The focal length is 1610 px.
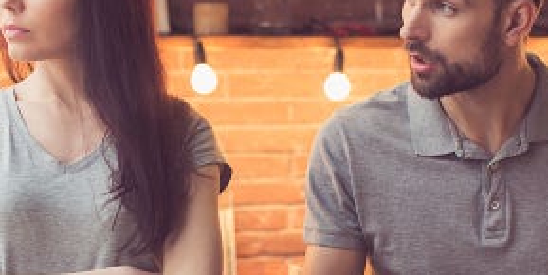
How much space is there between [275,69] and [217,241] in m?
2.02

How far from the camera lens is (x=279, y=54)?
440 cm

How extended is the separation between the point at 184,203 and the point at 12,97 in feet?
1.00

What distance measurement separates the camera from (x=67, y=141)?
238 centimetres

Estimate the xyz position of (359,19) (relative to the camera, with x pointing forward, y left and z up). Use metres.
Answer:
(4.47, -0.24, 0.32)

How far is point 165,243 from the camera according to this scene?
239 cm

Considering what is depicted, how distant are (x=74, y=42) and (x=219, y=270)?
0.40m

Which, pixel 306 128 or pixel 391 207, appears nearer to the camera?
pixel 391 207

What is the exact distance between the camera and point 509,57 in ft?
8.32

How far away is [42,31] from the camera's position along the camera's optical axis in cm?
232

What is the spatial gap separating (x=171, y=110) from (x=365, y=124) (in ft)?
1.02

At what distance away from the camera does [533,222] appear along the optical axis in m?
2.45

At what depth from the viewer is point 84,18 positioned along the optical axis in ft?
7.71

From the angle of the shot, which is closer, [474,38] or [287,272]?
[474,38]

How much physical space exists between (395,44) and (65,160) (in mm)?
2005

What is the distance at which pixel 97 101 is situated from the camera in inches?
93.3

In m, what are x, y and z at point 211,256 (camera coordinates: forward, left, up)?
(2.38, 0.09, -0.18)

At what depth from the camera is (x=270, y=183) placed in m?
4.41

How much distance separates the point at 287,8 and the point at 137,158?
2.13 metres

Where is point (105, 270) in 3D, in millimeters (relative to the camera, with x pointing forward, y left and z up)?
(2320, 244, -192)

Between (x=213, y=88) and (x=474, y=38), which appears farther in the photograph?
(x=213, y=88)
